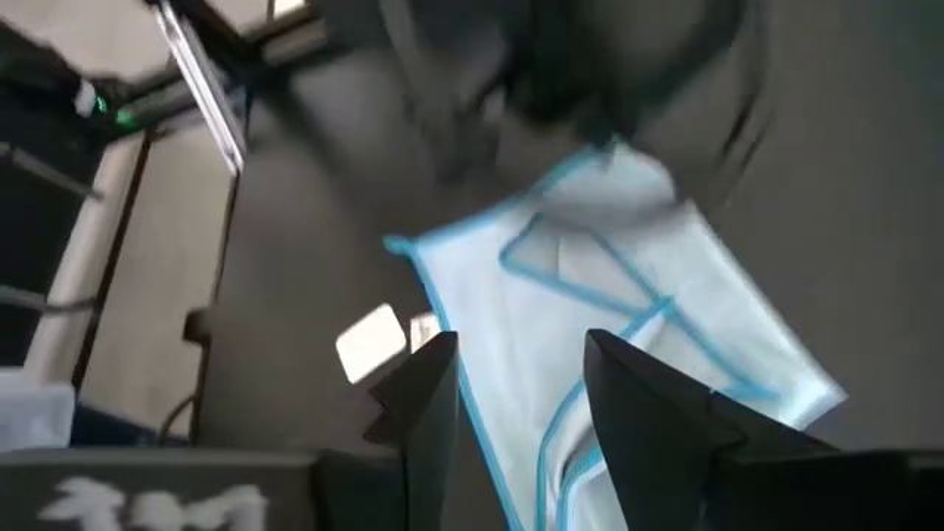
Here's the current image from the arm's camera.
i need the depth for the white tag at [372, 341]
Answer in centimeters. Round it.
Answer:
33 cm
Verify: width of the white tag at [372, 341] > 2.8 cm? True or false?
Answer:
True
